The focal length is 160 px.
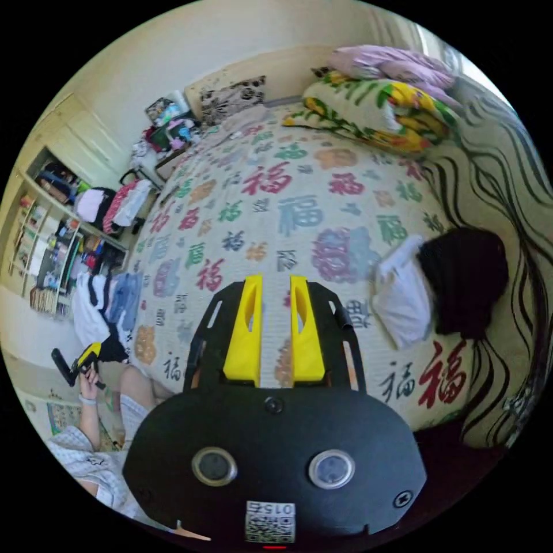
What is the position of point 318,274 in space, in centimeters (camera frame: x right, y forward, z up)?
(10.0, 36.3, 1.2)

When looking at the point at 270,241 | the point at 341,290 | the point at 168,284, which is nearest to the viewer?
the point at 341,290

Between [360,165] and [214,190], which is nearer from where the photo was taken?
[360,165]

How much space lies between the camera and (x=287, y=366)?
31.4 centimetres

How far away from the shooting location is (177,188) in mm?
771

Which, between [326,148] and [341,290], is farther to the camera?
[326,148]

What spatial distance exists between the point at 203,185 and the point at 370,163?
74.1 cm

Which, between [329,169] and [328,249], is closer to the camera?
[328,249]

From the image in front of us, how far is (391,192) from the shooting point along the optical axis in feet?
1.258

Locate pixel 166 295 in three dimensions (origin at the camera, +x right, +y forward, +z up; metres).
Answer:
(-0.381, 0.496, -0.056)

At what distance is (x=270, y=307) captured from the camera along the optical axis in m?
0.372

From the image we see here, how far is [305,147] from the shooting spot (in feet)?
1.807

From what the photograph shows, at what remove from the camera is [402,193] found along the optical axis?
37.3cm

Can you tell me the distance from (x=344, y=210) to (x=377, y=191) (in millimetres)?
146

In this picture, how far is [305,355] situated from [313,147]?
2.538 ft

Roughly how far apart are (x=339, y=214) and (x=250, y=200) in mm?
297

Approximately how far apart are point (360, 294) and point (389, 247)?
0.146m

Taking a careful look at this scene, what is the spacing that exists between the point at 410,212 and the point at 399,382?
443 mm

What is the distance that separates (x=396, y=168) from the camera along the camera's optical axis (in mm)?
407

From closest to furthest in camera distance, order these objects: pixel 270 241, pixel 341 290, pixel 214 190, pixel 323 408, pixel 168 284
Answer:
pixel 323 408, pixel 341 290, pixel 270 241, pixel 168 284, pixel 214 190

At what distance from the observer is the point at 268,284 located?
39.2cm

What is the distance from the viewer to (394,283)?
0.857 ft

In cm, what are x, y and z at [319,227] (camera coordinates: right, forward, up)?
(11.6, 40.3, 13.8)
